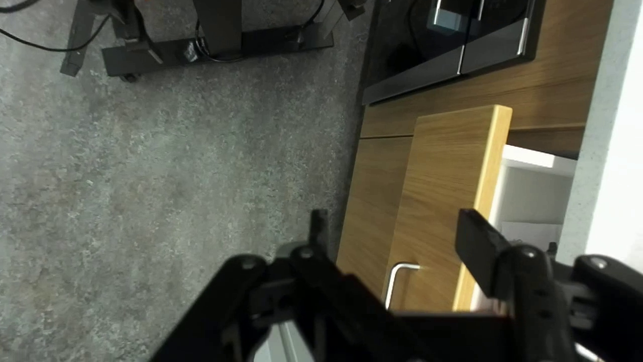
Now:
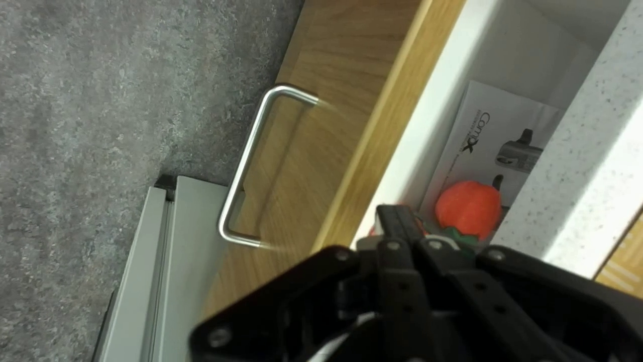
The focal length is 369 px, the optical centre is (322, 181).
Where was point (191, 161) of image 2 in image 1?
hidden
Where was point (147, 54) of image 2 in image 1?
[247, 208]
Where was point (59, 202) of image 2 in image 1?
hidden
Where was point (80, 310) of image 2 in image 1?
out of view
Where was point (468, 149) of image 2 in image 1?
hidden
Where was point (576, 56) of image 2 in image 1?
[569, 189]
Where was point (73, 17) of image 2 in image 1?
[195, 194]
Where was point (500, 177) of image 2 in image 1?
hidden
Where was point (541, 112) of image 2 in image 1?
[557, 230]
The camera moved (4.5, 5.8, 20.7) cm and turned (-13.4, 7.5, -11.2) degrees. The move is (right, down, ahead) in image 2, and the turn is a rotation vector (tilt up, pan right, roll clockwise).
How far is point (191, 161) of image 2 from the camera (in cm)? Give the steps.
In image 1: hidden, so can't triangulate
Depth ~ 95.0 cm
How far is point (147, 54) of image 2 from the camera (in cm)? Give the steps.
In image 1: (247, 208)
Lens distortion: small
Without the rotation = (247, 208) rotated by (13.4, -7.5, 11.2) degrees = (198, 100)
Disparity in x = 198 - 147 = 51 px
Pixels from centre = 198 - 322 = -124 px
Depth = (focal length * move right - pixels from centre * move ahead) / disparity = (369 * 4.5 - (-124) * 20.7) / 51 = (1660.5 - (-2566.8)) / 51 = 4227.3 / 51 = 82.9 cm
